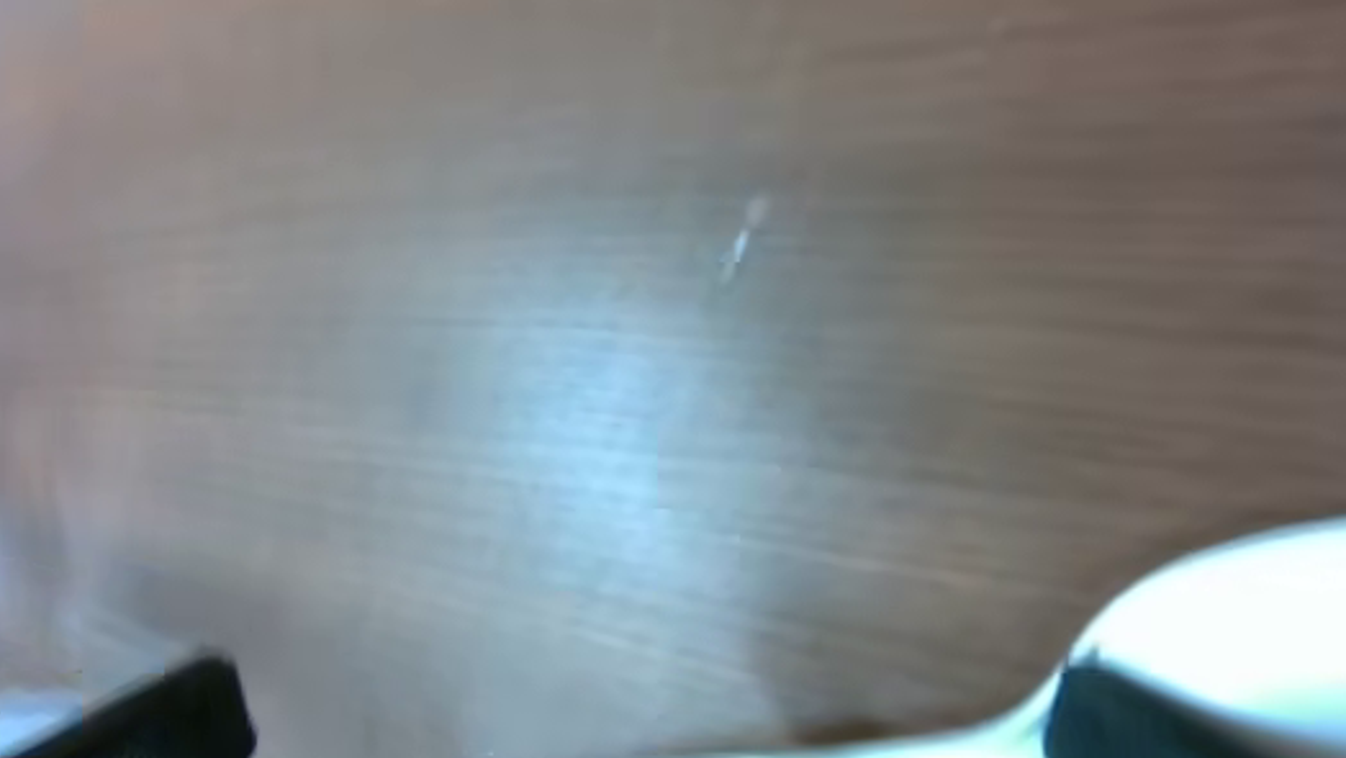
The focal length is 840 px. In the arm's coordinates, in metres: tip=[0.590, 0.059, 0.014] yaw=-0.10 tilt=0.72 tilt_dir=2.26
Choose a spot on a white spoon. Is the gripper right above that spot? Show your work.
White spoon: at (1301, 630)
Spot straight below the gripper: (760, 643)
Gap right in the picture ≈ 0.062 m
Gap up in the picture ≈ 0.010 m
Picture right, in the arm's axes = (cos(yaw), sin(yaw)) = (cos(-0.10), sin(-0.10)) = (0.995, -0.100)
Picture up, in the arm's axes = (-sin(yaw), cos(yaw)) = (0.100, 0.995)
Move = gap right × picture right + gap up × picture up = 0.062 × (0.995, -0.100) + 0.010 × (0.100, 0.995) = (0.063, 0.004) m
Goal = tip + move = (0.590, 0.059) + (0.063, 0.004) = (0.653, 0.063) m
Length of the move = √(0.063² + 0.004²) = 0.063 m
Lined up (within 0.02 m)? 0.063 ≥ 0.02, so no
